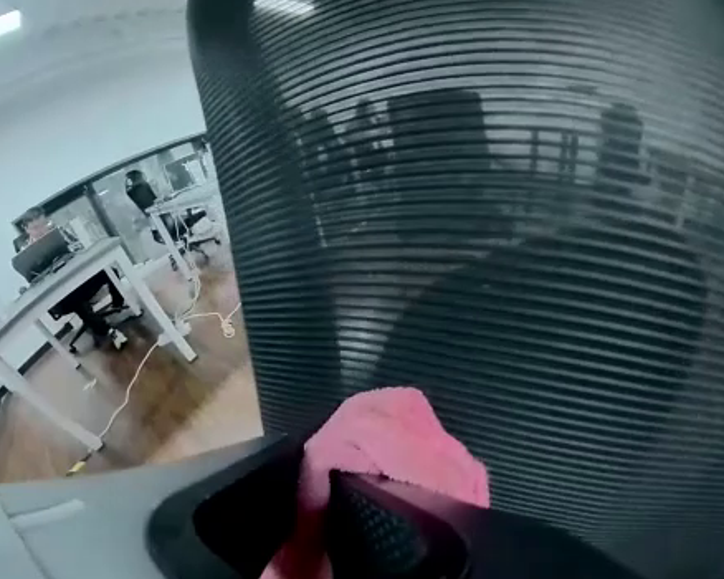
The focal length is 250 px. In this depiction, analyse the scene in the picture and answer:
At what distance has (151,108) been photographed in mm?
2020

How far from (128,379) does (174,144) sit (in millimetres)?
3032

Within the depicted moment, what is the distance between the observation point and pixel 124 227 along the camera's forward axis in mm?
2174

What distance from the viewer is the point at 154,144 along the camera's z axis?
2220mm

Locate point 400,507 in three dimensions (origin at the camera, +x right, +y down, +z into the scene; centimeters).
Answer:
(1.5, 6.5, 6.0)

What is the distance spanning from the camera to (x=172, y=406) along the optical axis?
2.971ft

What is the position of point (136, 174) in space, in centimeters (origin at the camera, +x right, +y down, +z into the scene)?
(-215.1, -123.0, 176.9)

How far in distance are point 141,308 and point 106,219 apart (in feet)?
4.886

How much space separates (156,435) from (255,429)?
1.698 ft

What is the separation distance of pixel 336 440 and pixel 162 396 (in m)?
1.403

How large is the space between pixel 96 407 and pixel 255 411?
112.3cm

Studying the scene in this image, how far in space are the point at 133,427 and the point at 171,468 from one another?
55.90 inches

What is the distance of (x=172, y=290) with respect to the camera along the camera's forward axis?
73.03 inches

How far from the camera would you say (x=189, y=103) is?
7.890 ft

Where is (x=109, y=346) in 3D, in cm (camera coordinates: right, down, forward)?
(-193.8, 40.3, 130.3)

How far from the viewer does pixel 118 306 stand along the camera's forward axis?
157.3 cm

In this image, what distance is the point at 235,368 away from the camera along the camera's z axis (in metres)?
1.094

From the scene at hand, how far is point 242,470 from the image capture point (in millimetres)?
59
